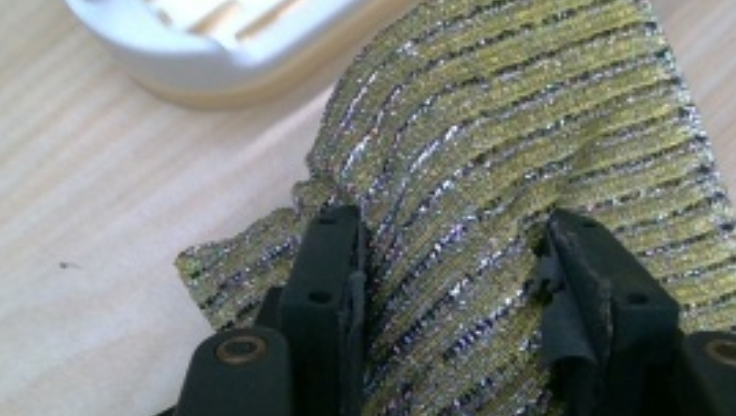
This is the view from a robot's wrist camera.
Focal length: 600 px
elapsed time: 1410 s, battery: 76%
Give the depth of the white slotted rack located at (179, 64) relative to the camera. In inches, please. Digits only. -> 5.4
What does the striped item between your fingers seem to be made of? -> woven fabric with shiny threads
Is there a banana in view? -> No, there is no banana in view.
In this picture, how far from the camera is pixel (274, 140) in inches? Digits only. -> 6.0
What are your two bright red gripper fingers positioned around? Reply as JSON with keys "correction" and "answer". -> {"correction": "The gripper fingers are black, not bright red.", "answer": "a yellowish striped cloth"}
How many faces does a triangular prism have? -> five
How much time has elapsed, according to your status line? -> 1410 s
